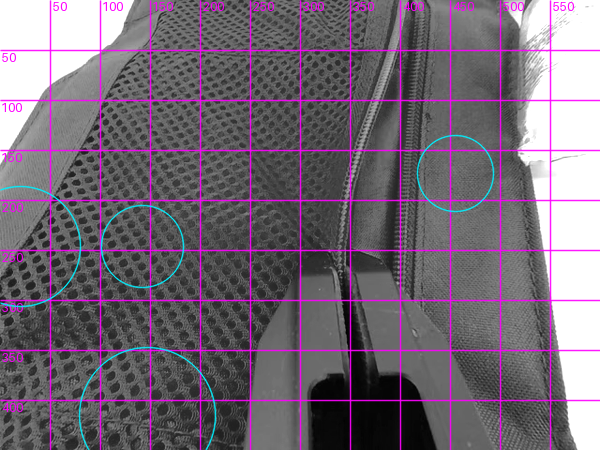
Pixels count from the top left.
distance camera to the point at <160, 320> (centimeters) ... 9.9
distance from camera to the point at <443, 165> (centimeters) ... 11.2
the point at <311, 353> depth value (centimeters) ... 6.0
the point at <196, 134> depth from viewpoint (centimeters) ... 12.8
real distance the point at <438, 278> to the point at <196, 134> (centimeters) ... 9.2
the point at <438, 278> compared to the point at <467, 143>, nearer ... point at <438, 278>
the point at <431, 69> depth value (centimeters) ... 12.9
